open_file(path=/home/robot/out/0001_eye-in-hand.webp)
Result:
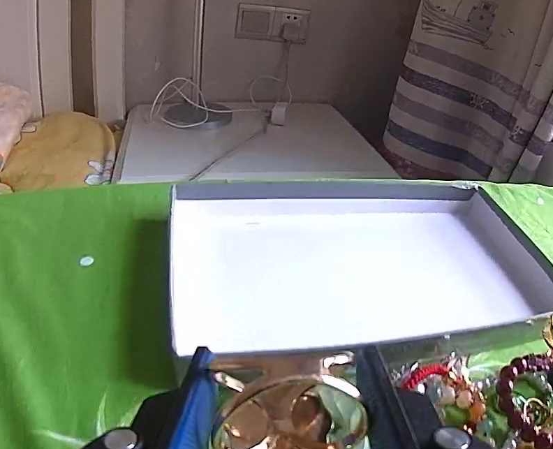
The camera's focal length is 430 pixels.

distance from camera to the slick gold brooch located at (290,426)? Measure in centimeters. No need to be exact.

10 cm

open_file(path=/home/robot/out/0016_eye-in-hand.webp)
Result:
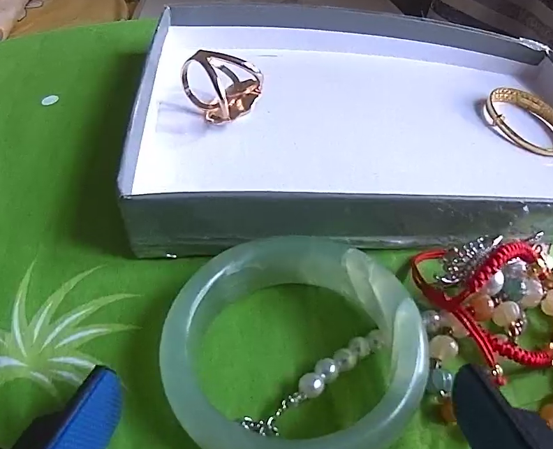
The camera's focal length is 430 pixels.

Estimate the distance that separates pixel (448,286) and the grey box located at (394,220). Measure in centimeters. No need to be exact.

3 cm

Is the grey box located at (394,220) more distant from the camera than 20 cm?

no

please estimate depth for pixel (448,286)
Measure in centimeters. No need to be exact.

13 cm

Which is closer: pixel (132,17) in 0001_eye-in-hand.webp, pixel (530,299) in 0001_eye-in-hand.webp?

pixel (530,299) in 0001_eye-in-hand.webp

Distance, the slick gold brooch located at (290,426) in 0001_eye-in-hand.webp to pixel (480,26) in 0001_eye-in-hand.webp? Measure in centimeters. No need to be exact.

84 cm

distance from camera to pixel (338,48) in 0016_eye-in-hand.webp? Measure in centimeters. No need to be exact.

26 cm

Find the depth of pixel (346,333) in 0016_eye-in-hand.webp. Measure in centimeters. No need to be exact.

14 cm

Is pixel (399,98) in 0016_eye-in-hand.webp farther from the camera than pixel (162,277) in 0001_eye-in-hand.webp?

no

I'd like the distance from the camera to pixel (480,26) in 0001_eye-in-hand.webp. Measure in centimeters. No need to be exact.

71 cm

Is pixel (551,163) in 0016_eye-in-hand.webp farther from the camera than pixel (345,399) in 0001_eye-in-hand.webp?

yes

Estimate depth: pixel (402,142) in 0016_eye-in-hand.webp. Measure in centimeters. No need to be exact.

21 cm

